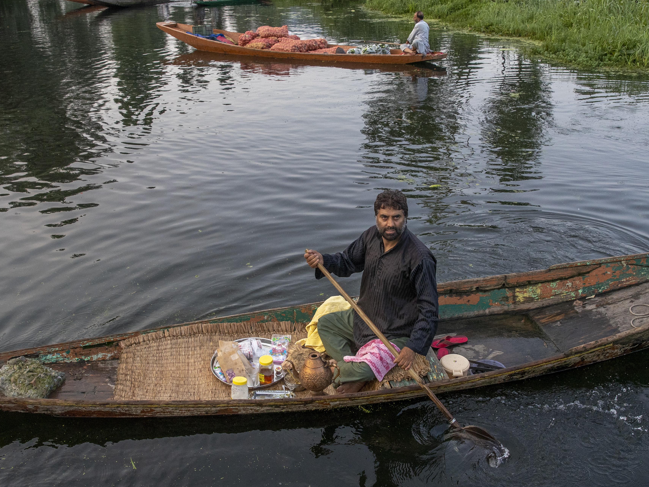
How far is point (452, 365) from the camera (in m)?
4.723
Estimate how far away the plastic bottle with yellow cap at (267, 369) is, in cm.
472.7
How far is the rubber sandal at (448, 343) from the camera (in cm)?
514.8
